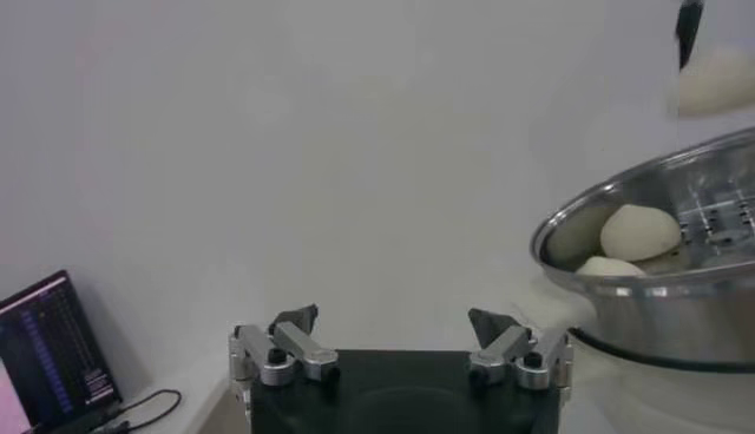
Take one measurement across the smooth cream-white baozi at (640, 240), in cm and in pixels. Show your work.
Physical size ≈ 5.9 cm
Opposite edges: (640, 206), (640, 260)
Apparent size = 260 - 206 = 54 px
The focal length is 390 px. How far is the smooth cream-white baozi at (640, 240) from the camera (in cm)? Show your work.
Distance = focal length · physical size / apparent size = 390 · 5.9 / 54 = 42.6 cm
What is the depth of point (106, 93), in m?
0.64
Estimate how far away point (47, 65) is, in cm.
63.4
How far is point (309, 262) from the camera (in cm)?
67.7
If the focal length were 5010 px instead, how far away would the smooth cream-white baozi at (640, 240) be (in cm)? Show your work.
Distance = focal length · physical size / apparent size = 5010 · 5.9 / 54 = 547.4 cm
